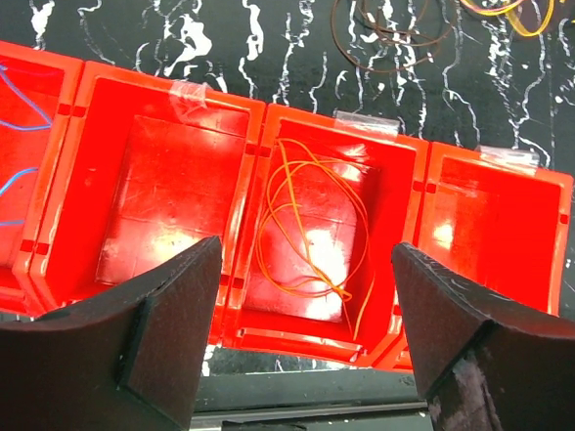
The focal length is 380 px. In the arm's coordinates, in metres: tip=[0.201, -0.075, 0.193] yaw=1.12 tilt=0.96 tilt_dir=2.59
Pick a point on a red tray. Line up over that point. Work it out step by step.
Red tray: at (153, 179)
Going straight down, the gripper lands at: (279, 240)
Error right in the picture ≈ -0.107 m
Error up in the picture ≈ 0.049 m
Picture right, in the arm's axes = (cos(yaw), sin(yaw)) = (cos(1.12), sin(1.12)) = (0.436, 0.900)
Picture up, in the arm's axes = (-sin(yaw), cos(yaw)) = (-0.900, 0.436)
Move = error right * picture right + error up * picture up = -0.107 * (0.436, 0.900) + 0.049 * (-0.900, 0.436) = (-0.091, -0.075) m
Goal = tip + move = (0.201, -0.075) + (-0.091, -0.075) = (0.110, -0.150) m
Distance to move = sqrt((-0.091)^2 + (-0.075)^2) = 0.118 m
Lined up before the move (within 0.02 m)? 0.118 >= 0.02, so no
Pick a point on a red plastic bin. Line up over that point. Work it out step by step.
Red plastic bin: at (266, 319)
Going straight down, the gripper lands at: (279, 240)
Error right in the picture ≈ -0.011 m
Error up in the picture ≈ -0.062 m
Picture right, in the arm's axes = (cos(yaw), sin(yaw)) = (cos(1.12), sin(1.12)) = (0.436, 0.900)
Picture up, in the arm's axes = (-sin(yaw), cos(yaw)) = (-0.900, 0.436)
Move = error right * picture right + error up * picture up = -0.011 * (0.436, 0.900) + (-0.062) * (-0.900, 0.436) = (0.051, -0.037) m
Goal = tip + move = (0.201, -0.075) + (0.051, -0.037) = (0.252, -0.112) m
Distance to move = sqrt(0.051^2 + (-0.037)^2) = 0.063 m
Lined up before the move (within 0.02 m)? 0.063 >= 0.02, so no
